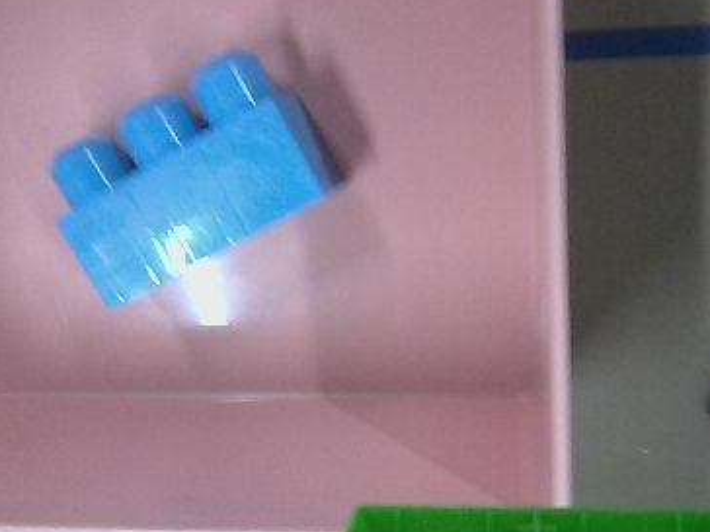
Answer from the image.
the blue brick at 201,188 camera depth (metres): 0.316
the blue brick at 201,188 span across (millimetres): 58
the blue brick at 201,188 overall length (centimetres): 9.7
